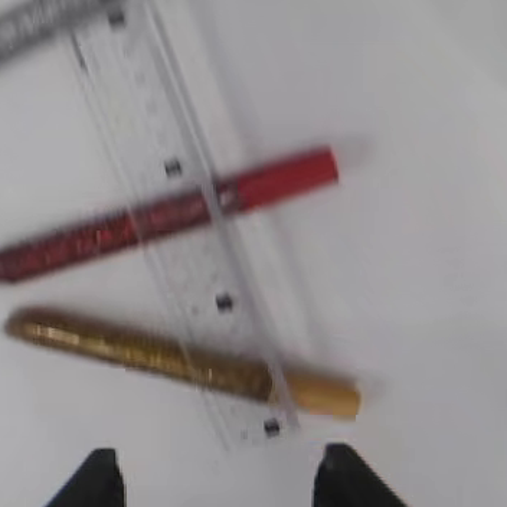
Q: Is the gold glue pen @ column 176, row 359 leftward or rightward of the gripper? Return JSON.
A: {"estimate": "left"}
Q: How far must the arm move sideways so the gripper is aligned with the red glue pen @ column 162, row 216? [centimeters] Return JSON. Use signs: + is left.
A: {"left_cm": 1.5}
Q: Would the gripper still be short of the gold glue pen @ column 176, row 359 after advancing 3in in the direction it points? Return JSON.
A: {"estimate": true}
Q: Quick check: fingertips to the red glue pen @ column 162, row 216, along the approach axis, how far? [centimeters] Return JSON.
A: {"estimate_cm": 13.4}
